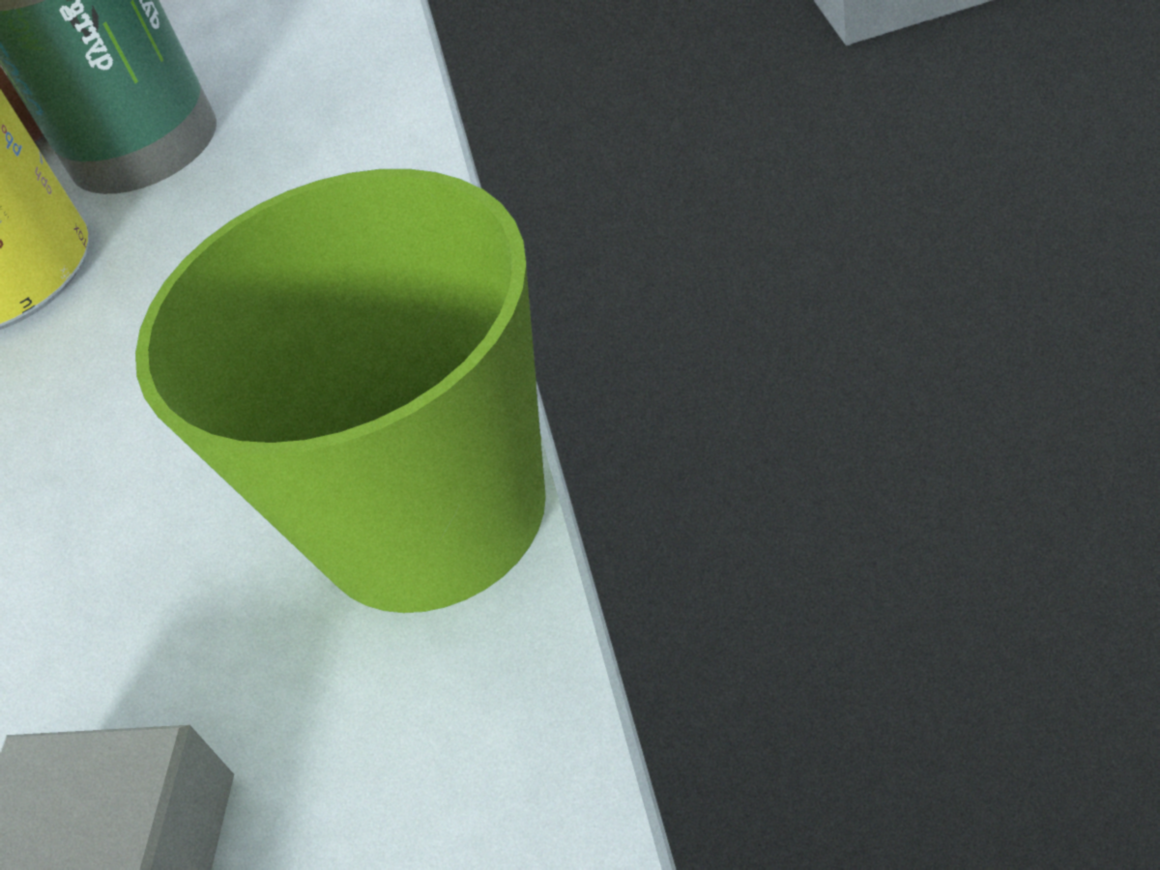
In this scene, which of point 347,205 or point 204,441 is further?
point 347,205

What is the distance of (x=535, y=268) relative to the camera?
144.4 cm

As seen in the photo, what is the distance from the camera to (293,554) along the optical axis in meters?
0.339

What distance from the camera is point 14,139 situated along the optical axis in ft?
1.334

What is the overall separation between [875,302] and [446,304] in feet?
3.406

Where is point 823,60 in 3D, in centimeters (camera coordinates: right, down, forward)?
(30.3, -46.8, 159.1)

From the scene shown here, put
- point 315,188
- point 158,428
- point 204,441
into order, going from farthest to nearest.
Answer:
point 158,428
point 315,188
point 204,441

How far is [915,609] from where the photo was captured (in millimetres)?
1063

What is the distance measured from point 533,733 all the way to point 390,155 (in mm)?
238

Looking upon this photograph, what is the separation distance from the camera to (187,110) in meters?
0.465

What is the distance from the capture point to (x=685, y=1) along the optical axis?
1743 mm

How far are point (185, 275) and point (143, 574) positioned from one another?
0.304 ft

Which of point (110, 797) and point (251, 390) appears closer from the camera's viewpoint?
point (110, 797)

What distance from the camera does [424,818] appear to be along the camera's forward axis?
0.924 ft

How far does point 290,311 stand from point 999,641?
2.761ft

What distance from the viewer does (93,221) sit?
0.461 m

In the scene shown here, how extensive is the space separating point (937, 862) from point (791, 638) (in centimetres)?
21.7

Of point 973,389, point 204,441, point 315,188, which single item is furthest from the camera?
point 973,389

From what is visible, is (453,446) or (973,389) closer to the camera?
(453,446)

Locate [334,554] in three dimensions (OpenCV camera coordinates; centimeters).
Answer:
(-5.6, 2.7, 29.3)

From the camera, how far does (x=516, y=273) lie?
10.74 inches

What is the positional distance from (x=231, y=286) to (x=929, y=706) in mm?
823

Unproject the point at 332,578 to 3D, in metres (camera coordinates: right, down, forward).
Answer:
(-0.061, 0.035, 0.315)
